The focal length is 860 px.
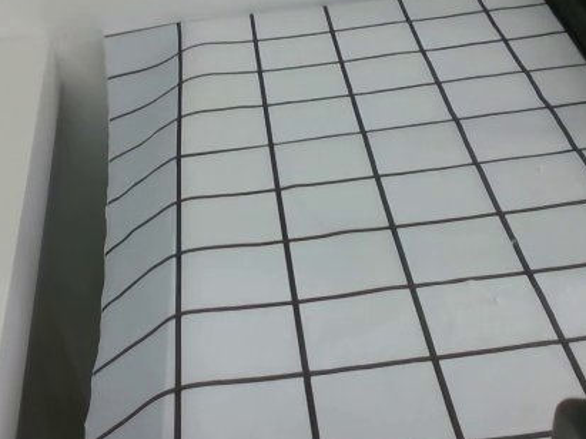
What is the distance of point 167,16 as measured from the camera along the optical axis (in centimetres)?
56.1

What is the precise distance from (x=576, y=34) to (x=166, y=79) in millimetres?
238

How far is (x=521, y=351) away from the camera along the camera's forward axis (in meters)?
0.321

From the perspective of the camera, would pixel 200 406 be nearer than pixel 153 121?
Yes

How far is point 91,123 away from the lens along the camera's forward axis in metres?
0.593

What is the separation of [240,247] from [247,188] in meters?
0.043

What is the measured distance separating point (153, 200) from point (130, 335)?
8.9cm

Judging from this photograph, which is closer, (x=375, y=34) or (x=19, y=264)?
(x=19, y=264)

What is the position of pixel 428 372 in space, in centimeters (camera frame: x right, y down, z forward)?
(4.9, 5.6, 31.5)

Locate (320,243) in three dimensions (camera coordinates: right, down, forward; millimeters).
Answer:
(12, 10, 378)

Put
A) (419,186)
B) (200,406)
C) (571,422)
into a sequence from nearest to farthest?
(571,422) → (200,406) → (419,186)

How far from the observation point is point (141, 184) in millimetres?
434

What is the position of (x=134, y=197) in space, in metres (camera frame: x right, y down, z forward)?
(-0.078, -0.011, 0.428)

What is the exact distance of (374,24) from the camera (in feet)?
1.775

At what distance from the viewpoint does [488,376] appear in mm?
312

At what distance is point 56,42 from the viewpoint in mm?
564

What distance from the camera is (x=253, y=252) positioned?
1.234 feet

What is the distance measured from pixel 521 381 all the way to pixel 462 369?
21 mm

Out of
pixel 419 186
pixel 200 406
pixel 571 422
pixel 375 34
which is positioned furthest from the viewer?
pixel 375 34

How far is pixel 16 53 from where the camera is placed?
0.547 meters

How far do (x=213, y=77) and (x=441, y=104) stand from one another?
0.435 ft

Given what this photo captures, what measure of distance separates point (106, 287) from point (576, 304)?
0.197 meters
